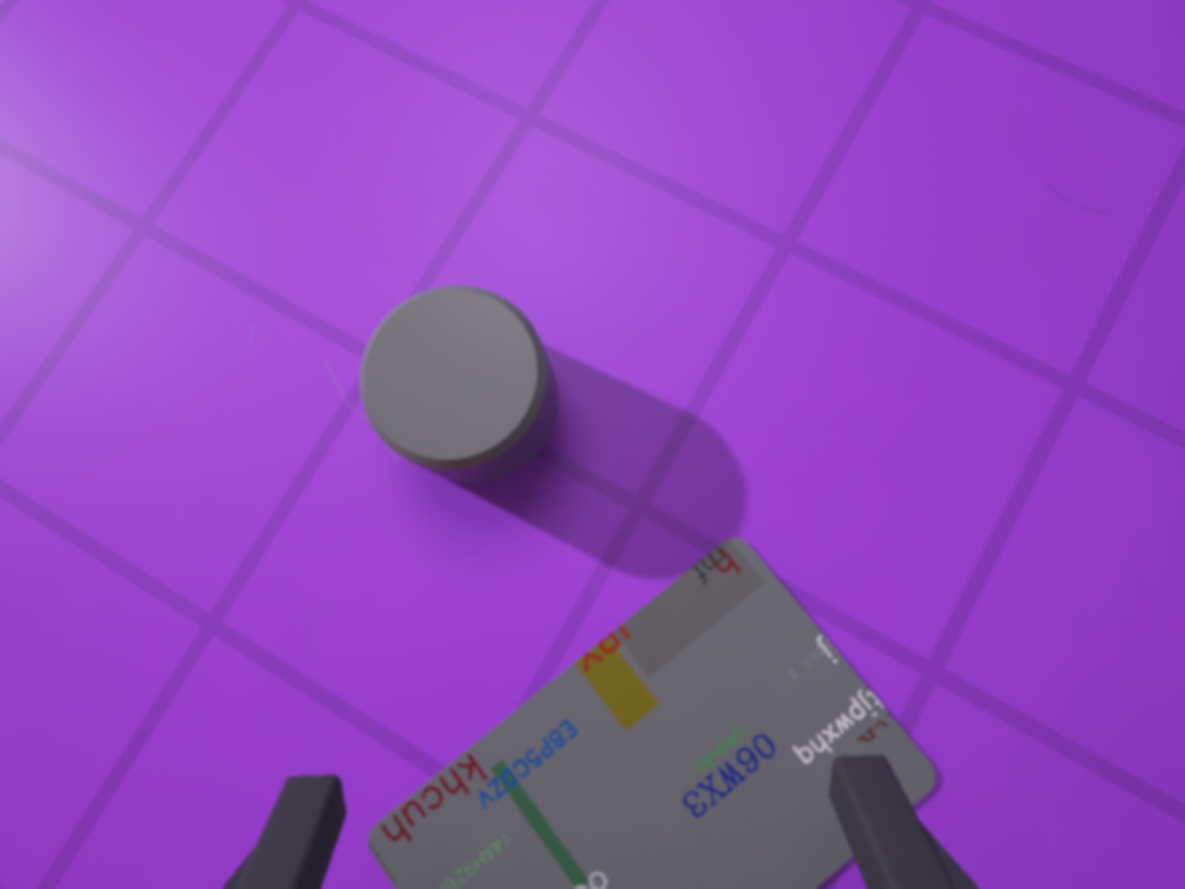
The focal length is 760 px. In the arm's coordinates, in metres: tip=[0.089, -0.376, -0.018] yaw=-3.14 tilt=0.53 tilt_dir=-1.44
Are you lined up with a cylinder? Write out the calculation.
Cylinder: at (460, 384)
Going straight down, the gripper lands at: (600, 736)
Gap right in the picture ≈ -0.021 m
Gap up in the picture ≈ 0.059 m
Picture right, in the arm's axes = (cos(yaw), sin(yaw)) = (cos(-3.14), sin(-3.14)) = (-1.000, -0.002)
Picture up, in the arm's axes = (-sin(yaw), cos(yaw)) = (0.002, -1.000)
Move = gap right · picture right + gap up · picture up = -0.021 · (-1.000, -0.002) + 0.059 · (0.002, -1.000) = (0.021, -0.059) m
New position = tip + move = (0.089, -0.376) + (0.021, -0.059) = (0.110, -0.435) m
Distance to move = √(0.021² + (-0.059)²) = 0.063 m
Lined up (within 0.02 m)? 0.063 ≥ 0.02, so no
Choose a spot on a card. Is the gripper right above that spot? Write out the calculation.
Card: at (661, 756)
Going straight down, the gripper lands at: (600, 736)
Gap right in the picture ≈ 0.010 m
Gap up in the picture ≈ -0.004 m
Picture right, in the arm's axes = (cos(yaw), sin(yaw)) = (cos(-3.14), sin(-3.14)) = (-1.000, -0.002)
Picture up, in the arm's axes = (-sin(yaw), cos(yaw)) = (0.002, -1.000)
Move = gap right · picture right + gap up · picture up = 0.010 · (-1.000, -0.002) + (-0.004) · (0.002, -1.000) = (-0.010, 0.004) m
New position = tip + move = (0.089, -0.376) + (-0.010, 0.004) = (0.079, -0.372) m
Distance to move = √((-0.010)² + 0.004²) = 0.011 m
Lined up (within 0.02 m)? 0.011 < 0.02, so yes
